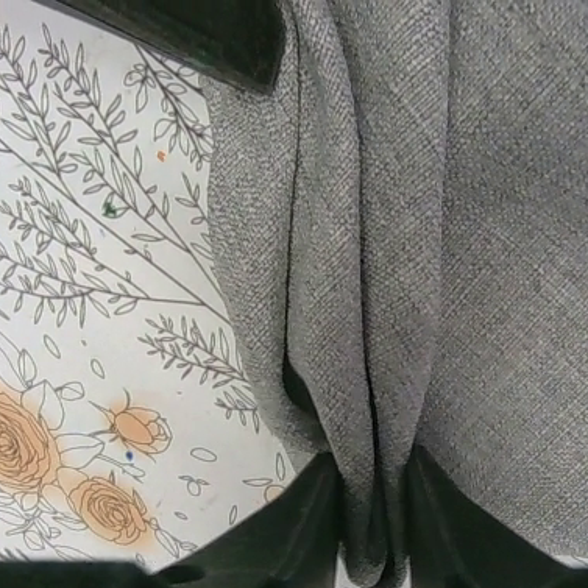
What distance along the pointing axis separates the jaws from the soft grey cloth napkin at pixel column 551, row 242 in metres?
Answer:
0.02
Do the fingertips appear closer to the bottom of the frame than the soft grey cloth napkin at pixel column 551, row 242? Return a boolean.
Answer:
True
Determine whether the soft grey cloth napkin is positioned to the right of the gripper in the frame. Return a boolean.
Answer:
True
